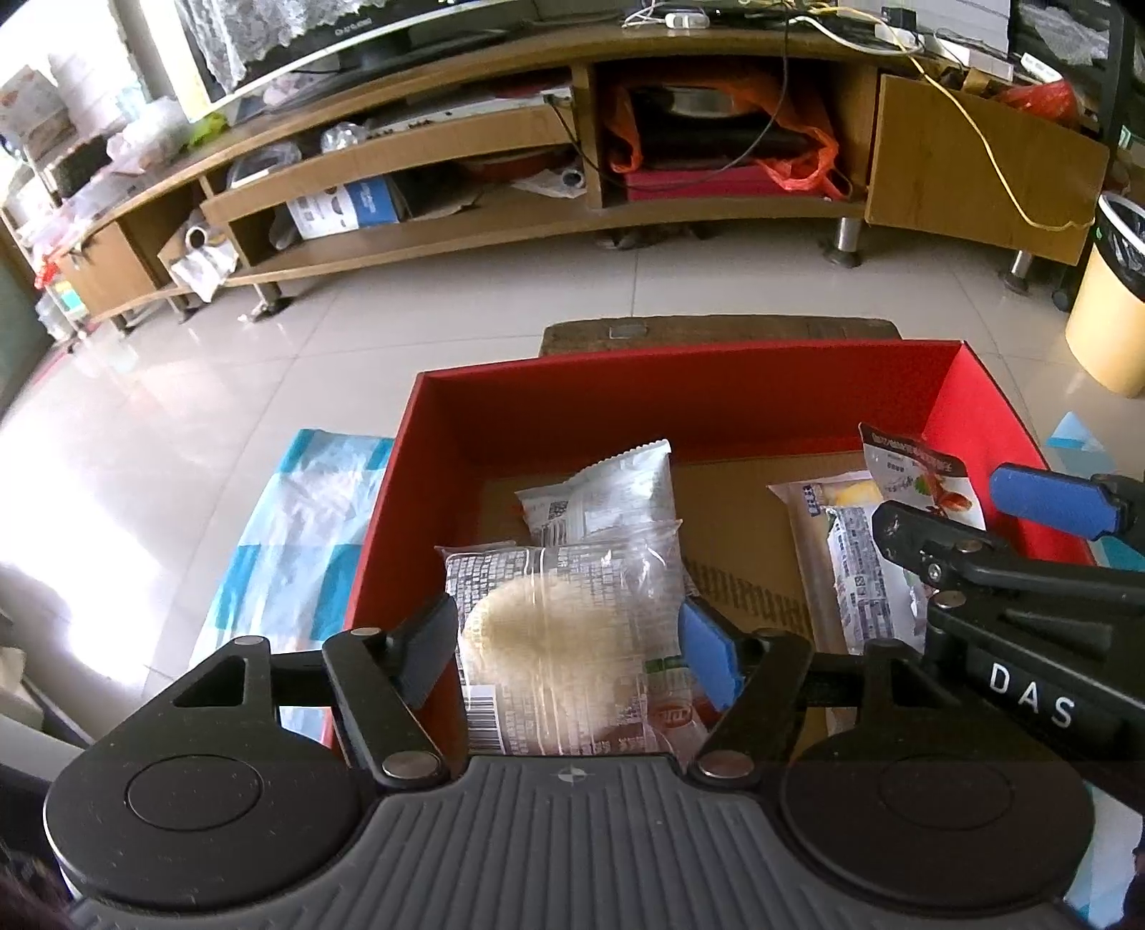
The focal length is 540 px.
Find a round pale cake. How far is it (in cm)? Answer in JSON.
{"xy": [548, 641], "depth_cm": 15.9}
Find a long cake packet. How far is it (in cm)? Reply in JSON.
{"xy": [852, 551], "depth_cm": 18.9}
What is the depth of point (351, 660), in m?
0.087
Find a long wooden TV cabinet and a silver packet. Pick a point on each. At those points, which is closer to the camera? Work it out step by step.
Long wooden TV cabinet: at (502, 215), depth ≈ 76.9 cm
Silver packet: at (609, 487), depth ≈ 21.9 cm
Comparison: 21.9 < 76.9
Answer: silver packet
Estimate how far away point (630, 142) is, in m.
0.628
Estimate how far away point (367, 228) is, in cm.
83.6
